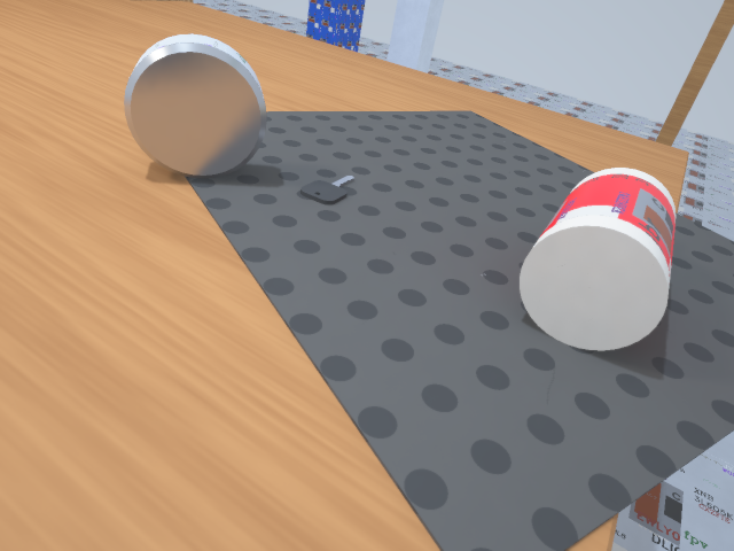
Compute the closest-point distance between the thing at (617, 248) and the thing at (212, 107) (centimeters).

18.7

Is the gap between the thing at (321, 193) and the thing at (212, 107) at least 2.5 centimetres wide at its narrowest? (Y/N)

Y

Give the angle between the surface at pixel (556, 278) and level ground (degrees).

90

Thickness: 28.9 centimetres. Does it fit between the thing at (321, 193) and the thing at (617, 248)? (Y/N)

N

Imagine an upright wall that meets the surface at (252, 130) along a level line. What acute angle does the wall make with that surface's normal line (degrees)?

90

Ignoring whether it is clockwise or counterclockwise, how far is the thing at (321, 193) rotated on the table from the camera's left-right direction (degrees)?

61

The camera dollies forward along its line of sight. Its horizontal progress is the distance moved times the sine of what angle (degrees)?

57

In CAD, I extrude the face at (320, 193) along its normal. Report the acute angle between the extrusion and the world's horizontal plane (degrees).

86

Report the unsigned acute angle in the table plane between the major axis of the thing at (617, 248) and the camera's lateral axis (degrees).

60

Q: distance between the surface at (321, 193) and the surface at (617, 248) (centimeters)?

19.3

